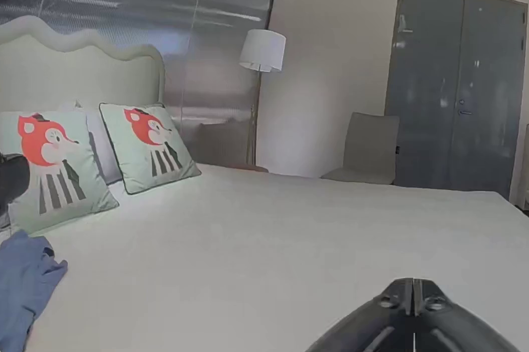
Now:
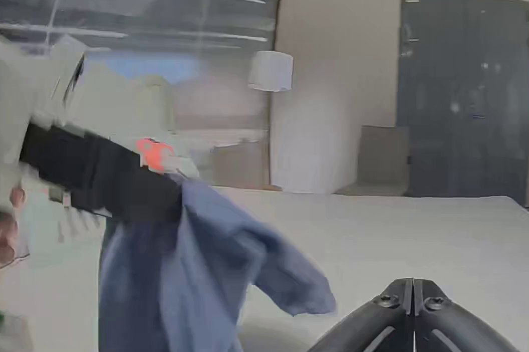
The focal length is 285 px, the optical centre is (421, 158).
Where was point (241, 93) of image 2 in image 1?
[230, 70]
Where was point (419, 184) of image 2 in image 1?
[404, 175]
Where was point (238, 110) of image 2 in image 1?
[226, 88]
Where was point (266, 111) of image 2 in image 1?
[254, 90]
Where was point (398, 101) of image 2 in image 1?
[389, 91]
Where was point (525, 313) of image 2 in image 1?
[525, 304]
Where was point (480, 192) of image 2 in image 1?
[463, 188]
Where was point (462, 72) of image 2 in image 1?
[454, 67]
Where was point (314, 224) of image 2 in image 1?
[306, 208]
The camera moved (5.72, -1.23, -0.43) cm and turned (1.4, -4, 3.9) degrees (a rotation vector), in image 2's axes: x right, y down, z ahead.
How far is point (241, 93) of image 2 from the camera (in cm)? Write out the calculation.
In image 1: (230, 70)
Lens distortion: too large to triangulate
Depth ≈ 221.1 cm
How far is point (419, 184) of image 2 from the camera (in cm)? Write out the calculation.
In image 1: (404, 175)
Lens distortion: small
Corrected for the turn = (404, 175) rotated by (-1.4, 4, -3.9) degrees = (425, 182)
Parallax in x = 425 − 419 = 6 px, too small to triangulate
Depth ≈ 293.8 cm
